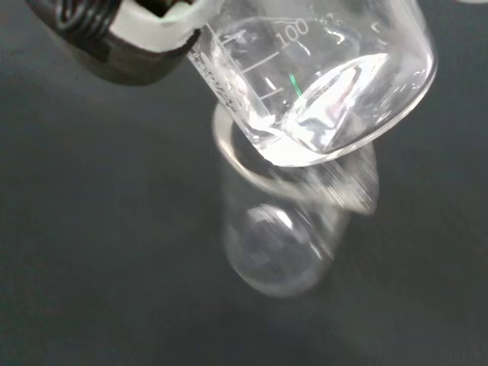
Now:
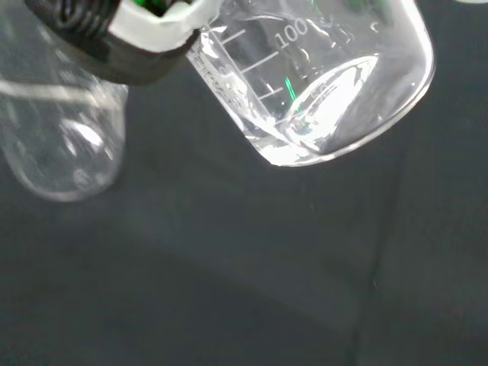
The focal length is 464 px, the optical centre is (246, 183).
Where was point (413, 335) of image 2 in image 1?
out of view
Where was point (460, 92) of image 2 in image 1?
out of view
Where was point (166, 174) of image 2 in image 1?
[380, 270]
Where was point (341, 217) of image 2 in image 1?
out of view
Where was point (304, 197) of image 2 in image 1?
out of view
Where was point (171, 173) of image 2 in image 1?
[385, 269]
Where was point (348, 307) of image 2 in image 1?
out of view
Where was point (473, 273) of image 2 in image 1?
out of view
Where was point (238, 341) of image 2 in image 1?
out of view
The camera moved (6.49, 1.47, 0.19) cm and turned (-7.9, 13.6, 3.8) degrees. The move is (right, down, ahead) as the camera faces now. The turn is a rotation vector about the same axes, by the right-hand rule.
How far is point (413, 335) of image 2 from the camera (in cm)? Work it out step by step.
Match in image 1: out of view, so can't triangulate
Depth by eye ≈ 27.7 cm
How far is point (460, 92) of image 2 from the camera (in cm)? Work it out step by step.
Match in image 1: out of view, so can't triangulate
Depth by eye ≈ 39.9 cm
